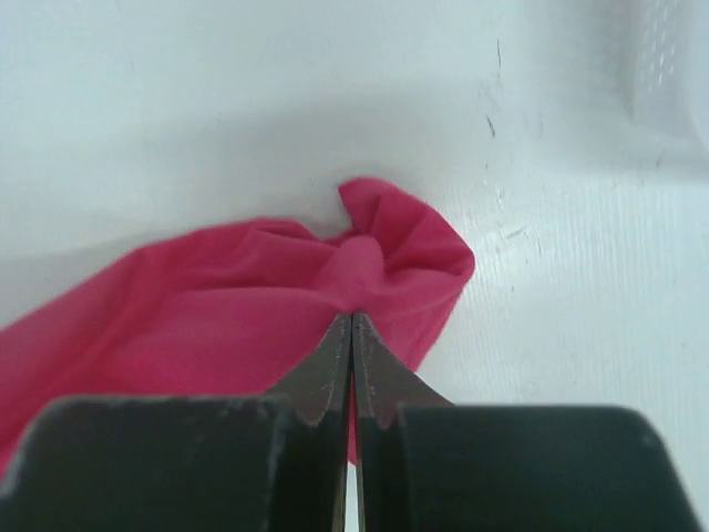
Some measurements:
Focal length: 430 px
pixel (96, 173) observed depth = 27.6 cm
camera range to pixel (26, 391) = 25.7 cm
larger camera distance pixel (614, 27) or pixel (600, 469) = Pixel (614, 27)
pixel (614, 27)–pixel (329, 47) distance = 16.8 cm
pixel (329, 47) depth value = 26.0 cm
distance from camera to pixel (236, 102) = 26.7 cm
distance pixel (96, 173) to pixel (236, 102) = 10.2 cm
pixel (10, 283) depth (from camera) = 28.9 cm
